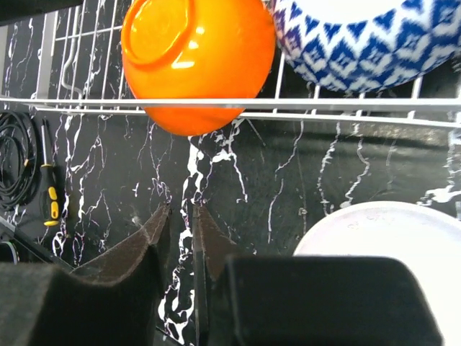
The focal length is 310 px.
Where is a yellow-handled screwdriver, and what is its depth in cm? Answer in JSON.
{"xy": [50, 209], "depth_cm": 42.3}
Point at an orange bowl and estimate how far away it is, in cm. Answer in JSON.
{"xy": [199, 42], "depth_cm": 18.6}
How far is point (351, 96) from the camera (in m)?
0.226
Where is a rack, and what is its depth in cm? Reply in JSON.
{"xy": [408, 109], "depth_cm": 12.3}
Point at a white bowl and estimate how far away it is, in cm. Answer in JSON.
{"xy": [362, 45], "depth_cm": 14.9}
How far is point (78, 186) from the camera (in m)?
0.411
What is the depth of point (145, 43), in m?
0.202
